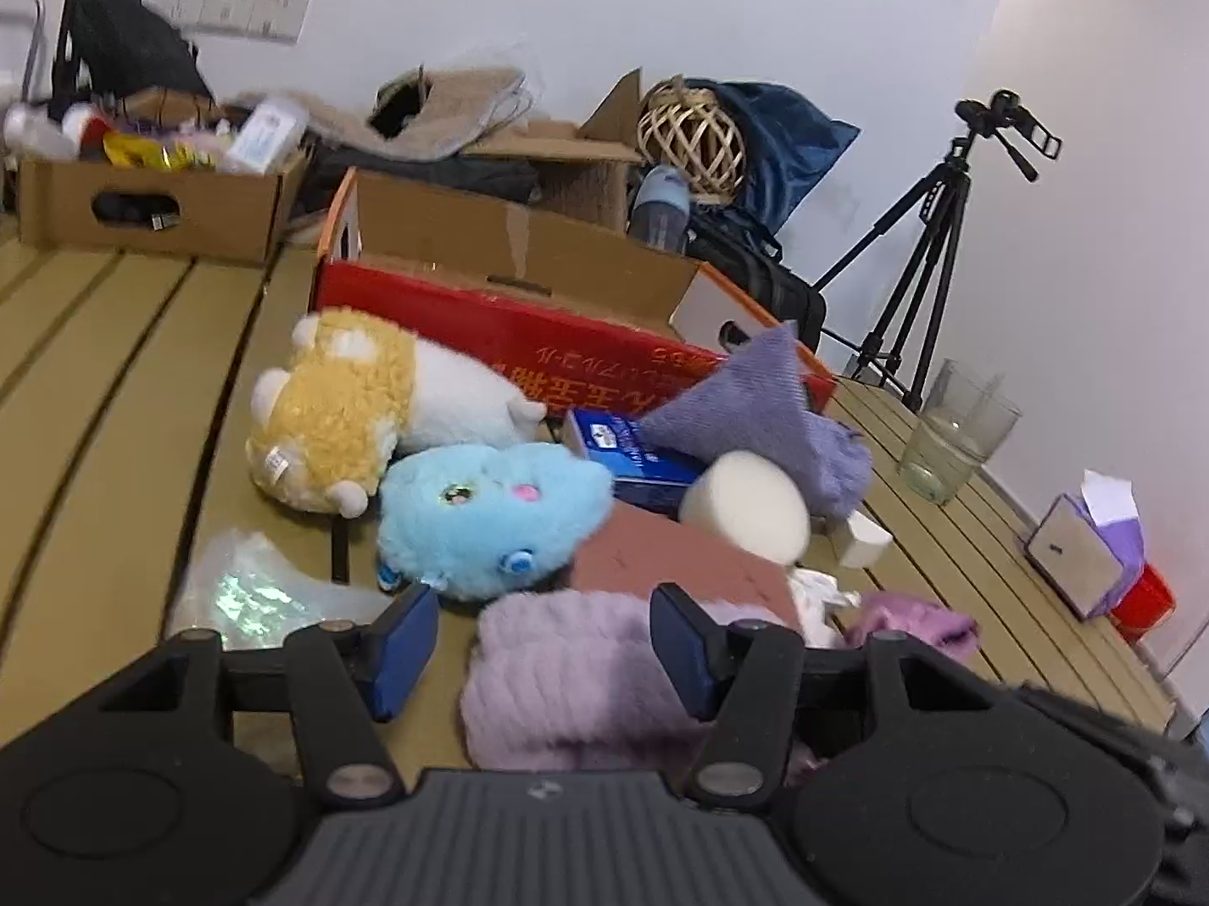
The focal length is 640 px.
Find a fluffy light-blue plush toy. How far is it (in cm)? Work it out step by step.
Pixel: (487, 517)
Endpoints: (378, 524), (604, 520)
Apparent size = sqrt((604 - 378)^2 + (524 - 520)^2) = 226 px
True size ≈ 8.1 cm
Distance from the camera = focal length * true size / apparent size = 640 * 8.1 / 226 = 22.9 cm
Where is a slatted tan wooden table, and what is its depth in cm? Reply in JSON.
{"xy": [88, 398], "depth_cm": 24.2}
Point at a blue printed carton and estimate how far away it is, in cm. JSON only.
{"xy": [631, 458], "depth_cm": 31.5}
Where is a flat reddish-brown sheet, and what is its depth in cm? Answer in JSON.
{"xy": [682, 559], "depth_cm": 24.1}
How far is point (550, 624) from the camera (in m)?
0.18
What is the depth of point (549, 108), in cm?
96.3
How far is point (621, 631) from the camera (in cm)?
17.7
